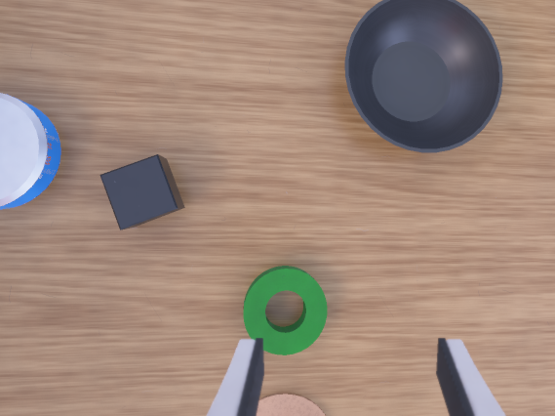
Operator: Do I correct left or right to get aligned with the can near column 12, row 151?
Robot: left
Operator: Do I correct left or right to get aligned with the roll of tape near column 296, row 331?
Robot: left
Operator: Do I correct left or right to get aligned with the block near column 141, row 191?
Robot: left
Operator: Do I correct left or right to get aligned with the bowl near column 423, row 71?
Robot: right
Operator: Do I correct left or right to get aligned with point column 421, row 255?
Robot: right
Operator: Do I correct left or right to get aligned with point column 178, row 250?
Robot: left
